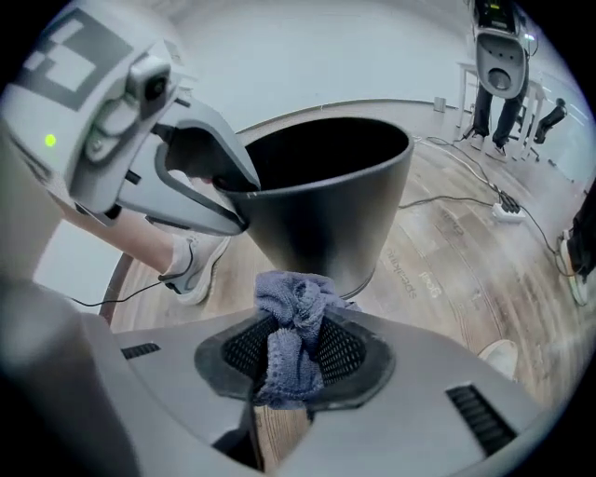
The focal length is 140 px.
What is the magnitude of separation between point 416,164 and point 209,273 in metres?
0.894

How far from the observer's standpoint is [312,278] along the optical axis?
0.370 feet

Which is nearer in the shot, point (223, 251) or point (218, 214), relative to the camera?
point (218, 214)

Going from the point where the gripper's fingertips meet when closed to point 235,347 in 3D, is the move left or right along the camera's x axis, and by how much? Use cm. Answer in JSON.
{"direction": "left", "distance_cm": 2.1}

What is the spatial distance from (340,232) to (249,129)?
3387 millimetres

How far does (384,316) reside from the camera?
216mm

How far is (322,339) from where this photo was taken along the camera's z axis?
80 millimetres

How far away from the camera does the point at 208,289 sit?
330mm

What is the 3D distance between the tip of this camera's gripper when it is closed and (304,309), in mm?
19

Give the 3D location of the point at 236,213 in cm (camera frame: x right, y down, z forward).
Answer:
(-5.3, -1.9, 11.7)

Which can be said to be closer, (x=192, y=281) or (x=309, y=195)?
(x=309, y=195)

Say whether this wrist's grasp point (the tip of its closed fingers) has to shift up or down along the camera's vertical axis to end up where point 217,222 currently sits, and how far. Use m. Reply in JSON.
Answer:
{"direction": "up", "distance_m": 0.064}

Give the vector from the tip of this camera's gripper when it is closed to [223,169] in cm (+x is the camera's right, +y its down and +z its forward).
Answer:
(-6.4, -11.9, 1.5)

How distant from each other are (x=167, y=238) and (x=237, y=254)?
0.198 metres

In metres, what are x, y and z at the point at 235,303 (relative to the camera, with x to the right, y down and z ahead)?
(-0.149, 0.164, 0.307)

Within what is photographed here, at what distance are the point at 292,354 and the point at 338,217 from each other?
0.091 metres

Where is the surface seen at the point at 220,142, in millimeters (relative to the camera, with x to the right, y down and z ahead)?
(-65, -81, 99)

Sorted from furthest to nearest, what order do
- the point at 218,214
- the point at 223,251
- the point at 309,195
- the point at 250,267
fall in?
the point at 223,251 → the point at 250,267 → the point at 218,214 → the point at 309,195

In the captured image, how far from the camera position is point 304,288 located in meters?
0.101

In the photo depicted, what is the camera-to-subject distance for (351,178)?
72mm

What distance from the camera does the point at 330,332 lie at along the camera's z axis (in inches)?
2.94

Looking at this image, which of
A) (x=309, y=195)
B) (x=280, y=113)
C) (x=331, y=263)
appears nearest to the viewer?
(x=309, y=195)

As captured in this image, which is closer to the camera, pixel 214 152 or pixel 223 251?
pixel 214 152

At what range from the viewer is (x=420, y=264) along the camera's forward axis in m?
0.250

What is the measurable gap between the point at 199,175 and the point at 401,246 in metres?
0.402

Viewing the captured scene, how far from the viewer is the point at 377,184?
0.262 feet

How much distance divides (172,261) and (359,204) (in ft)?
1.237
